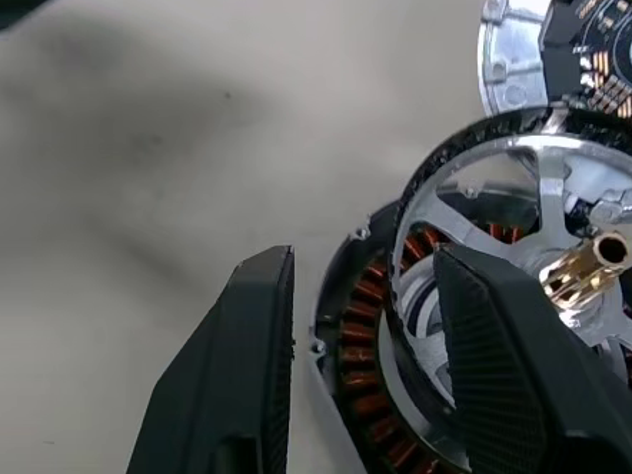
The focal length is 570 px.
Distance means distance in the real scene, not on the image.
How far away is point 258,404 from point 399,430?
0.234 feet

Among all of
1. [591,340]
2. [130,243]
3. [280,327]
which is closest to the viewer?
[280,327]

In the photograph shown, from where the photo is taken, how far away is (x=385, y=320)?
13.5cm

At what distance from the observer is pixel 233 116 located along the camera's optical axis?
0.198 metres

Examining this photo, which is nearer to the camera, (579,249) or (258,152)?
(579,249)

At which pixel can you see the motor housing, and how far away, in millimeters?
[378, 387], 129 millimeters

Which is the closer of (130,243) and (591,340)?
(591,340)

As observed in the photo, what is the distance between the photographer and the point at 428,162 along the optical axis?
5.21 inches

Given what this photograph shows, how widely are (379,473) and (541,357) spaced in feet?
0.220

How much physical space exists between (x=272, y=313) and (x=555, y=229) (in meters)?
0.081

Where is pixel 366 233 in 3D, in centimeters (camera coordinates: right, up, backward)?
(1.3, 0.1, -14.1)

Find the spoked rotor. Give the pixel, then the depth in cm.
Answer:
(591, 287), 11.9 cm

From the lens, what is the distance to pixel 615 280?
121 millimetres

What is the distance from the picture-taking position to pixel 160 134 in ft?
0.630

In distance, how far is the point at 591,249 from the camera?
116 millimetres

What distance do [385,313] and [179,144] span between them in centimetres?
9.7

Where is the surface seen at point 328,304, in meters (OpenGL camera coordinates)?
(0.003, -0.016, -0.137)

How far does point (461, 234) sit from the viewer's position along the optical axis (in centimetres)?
13.2

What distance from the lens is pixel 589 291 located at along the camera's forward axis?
120 mm
